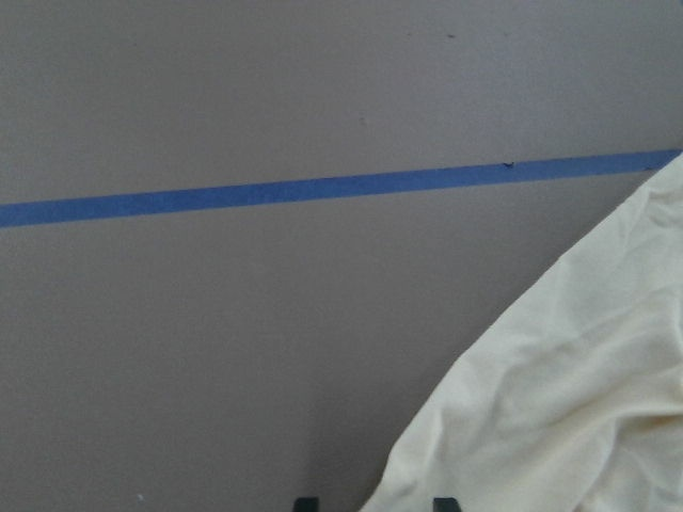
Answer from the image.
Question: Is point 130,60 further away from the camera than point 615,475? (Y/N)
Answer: Y

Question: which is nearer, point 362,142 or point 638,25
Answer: Point 362,142

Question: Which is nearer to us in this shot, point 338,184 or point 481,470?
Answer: Point 481,470

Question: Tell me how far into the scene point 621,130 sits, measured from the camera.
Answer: 9.2 inches

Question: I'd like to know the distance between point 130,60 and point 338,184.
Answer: 4.4 inches

